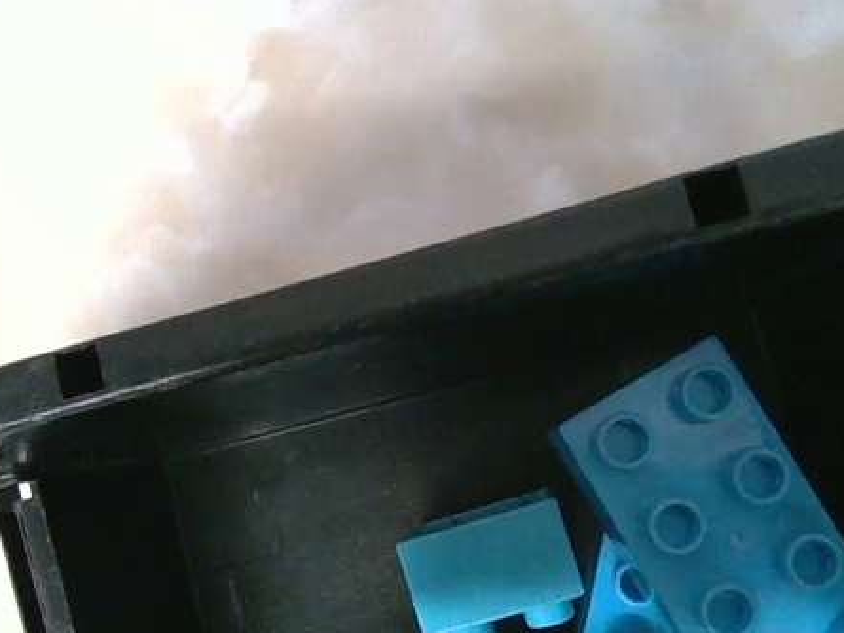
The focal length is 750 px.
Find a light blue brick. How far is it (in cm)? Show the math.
Pixel: (478, 567)
Edge pixels: (413, 597), (569, 551)
Size in the image = sqrt((569 - 413)^2 + (597 - 551)^2) = 163 px
Real size: about 3.1 cm
Depth = focal length * real size / size in the image = 750 * 3.1 / 163 = 14.3 cm
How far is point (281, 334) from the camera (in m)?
0.101
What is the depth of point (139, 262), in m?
0.189
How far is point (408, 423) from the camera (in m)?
0.176
